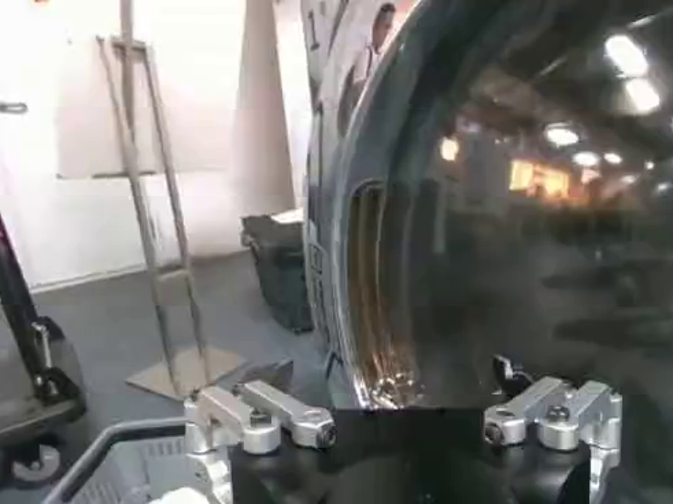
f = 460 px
Say the depth of point (34, 456).
A. 1.006 m B. 1.965 m

A

depth of point (136, 300)
A. 2.519 m B. 1.180 m

A

In terms of depth, which comes first from the camera: point (148, 60) or point (7, 482)?
A. point (148, 60) B. point (7, 482)

B

Under 0.6 m from the camera, point (69, 393)?
A. No B. Yes

A

what is distance of point (381, 204) to the camera
A. 0.760 m B. 0.505 m C. 0.336 m

C

point (166, 396) further than 0.8 m from cam
A. No B. Yes

B

